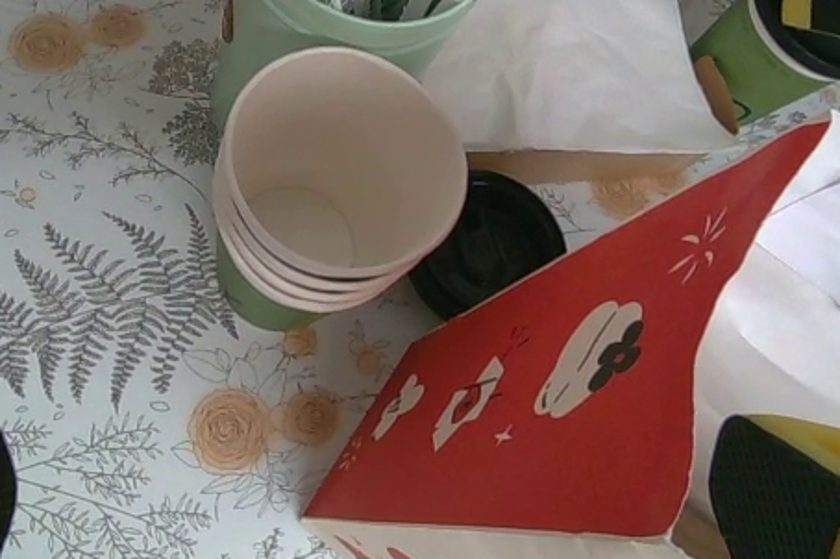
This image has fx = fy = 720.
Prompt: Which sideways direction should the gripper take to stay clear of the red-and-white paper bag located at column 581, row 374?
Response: left

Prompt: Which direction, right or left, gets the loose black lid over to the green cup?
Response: right

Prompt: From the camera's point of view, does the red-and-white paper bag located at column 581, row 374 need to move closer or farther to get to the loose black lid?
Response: farther

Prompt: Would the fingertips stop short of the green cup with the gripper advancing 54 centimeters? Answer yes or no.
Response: No.

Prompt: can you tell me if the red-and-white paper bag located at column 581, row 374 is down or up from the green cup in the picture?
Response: down

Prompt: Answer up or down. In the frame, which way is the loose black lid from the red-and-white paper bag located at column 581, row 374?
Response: up

